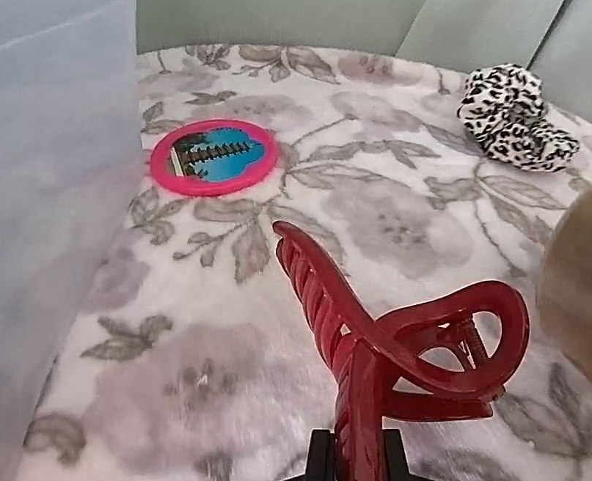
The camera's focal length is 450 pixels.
how far between the spot at 236,107 and the spot at 466,141
(A) 8.7 cm
(B) 48.5 cm
(C) 27.4 cm
(D) 15.5 cm
Answer: D
Tell me how far into the scene the spot at 455,456 sits, measured from the camera.
(A) 8.3 cm
(B) 4.9 cm
(C) 23.1 cm
(D) 13.8 cm
Answer: D
What's the camera's distance to the spot at 466,141?
(A) 28.7 cm
(B) 20.4 cm
Answer: A
What depth does the camera see the spot at 236,107 at?
(A) 62.6 cm
(B) 29.6 cm
Answer: B
Give me the range from the camera to the spot at 28,89.
(A) 17.9 cm
(B) 11.9 cm
(C) 7.9 cm
(D) 26.9 cm
Answer: B
